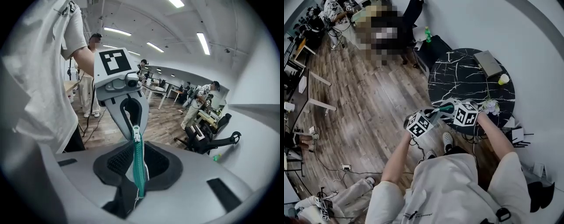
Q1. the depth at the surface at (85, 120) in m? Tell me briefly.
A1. Somewhere near 1.20 m.

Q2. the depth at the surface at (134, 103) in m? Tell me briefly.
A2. Somewhere near 0.15 m.

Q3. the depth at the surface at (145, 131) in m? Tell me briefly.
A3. Somewhere near 1.46 m.

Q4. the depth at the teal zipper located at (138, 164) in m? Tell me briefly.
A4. Somewhere near 0.09 m.

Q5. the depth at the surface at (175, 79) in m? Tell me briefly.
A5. Somewhere near 4.42 m.

